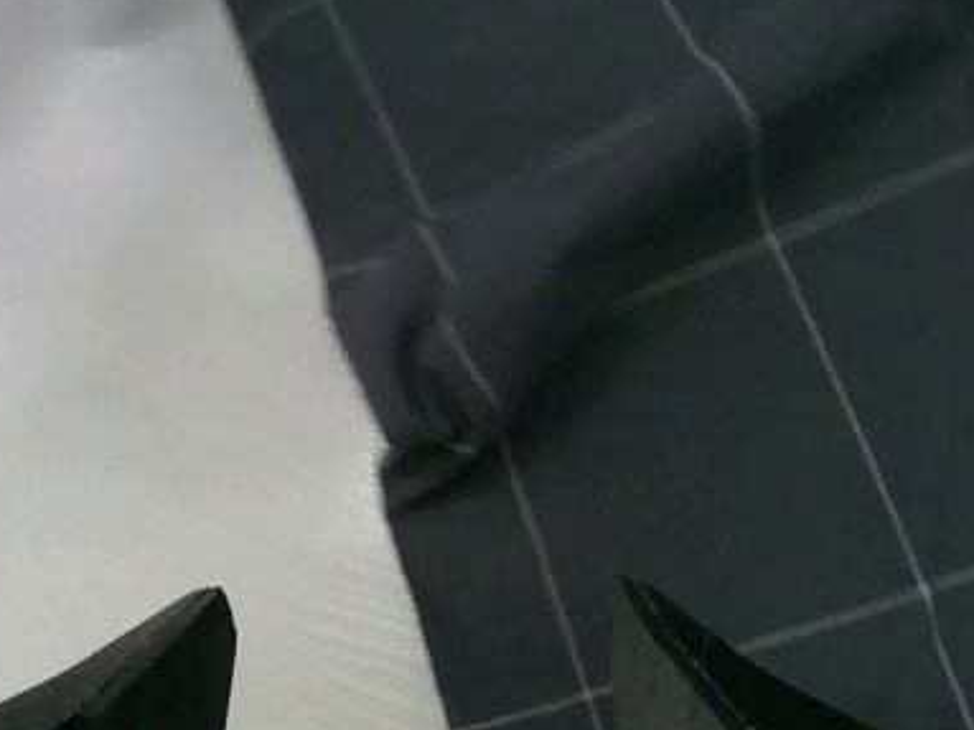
<question>How far forward must the end effector still travel before its fingertips come level with the dark grid-lined cloth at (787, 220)?</question>
<answer>Around 0.141 metres</answer>
<question>On which side, left or right, of the fingers is the dark grid-lined cloth?</question>
<answer>Right</answer>
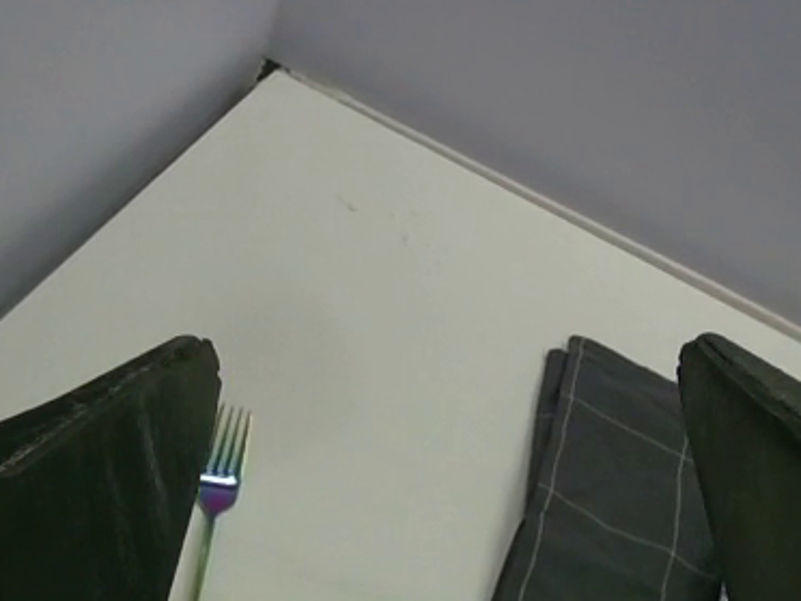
<question>How far forward must the end effector still travel before its fingertips come level with the dark grid-lined cloth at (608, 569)?</question>
<answer>Around 0.095 metres</answer>
<question>On which side, left or right, of the fingers is the dark grid-lined cloth?</question>
<answer>Right</answer>
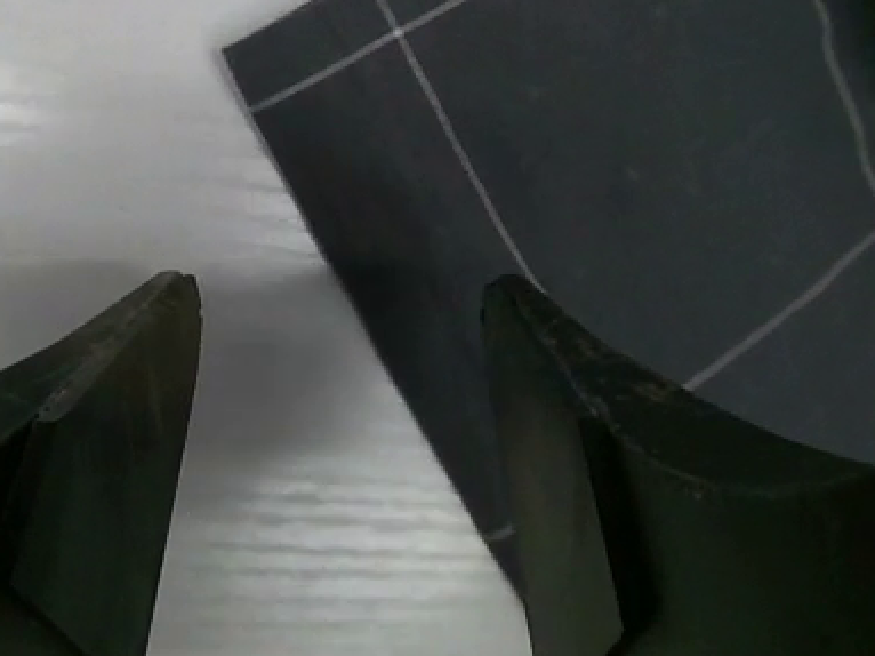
<question>How far forward must the end effector still travel before its fingertips come level with the dark grid-lined cloth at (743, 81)?</question>
<answer>Around 0.049 metres</answer>
<question>On which side, left or right, of the fingers is the dark grid-lined cloth?</question>
<answer>Right</answer>
